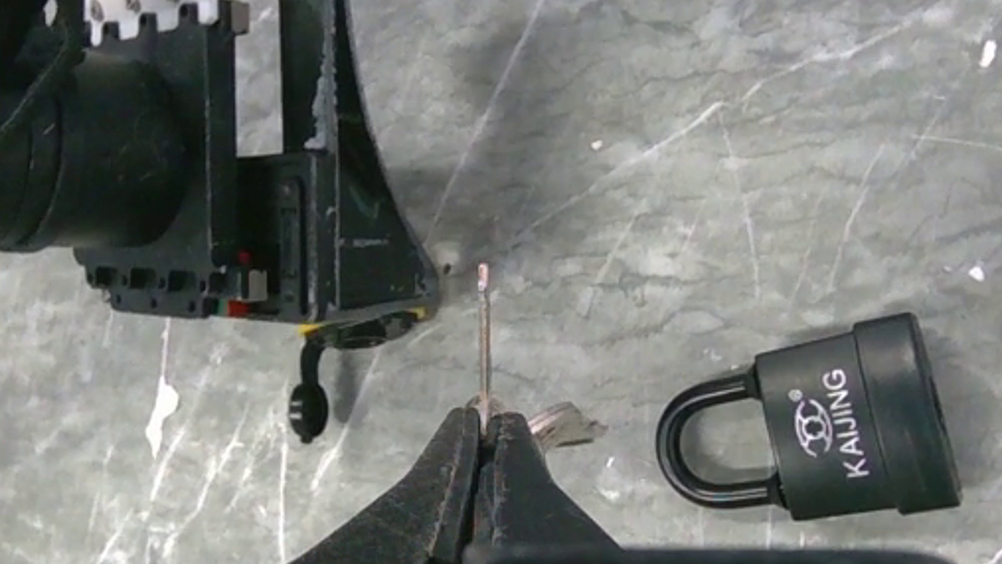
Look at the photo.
What's the actual width across the black padlock at <842, 388>?
A: 51 millimeters B: 82 millimeters
A
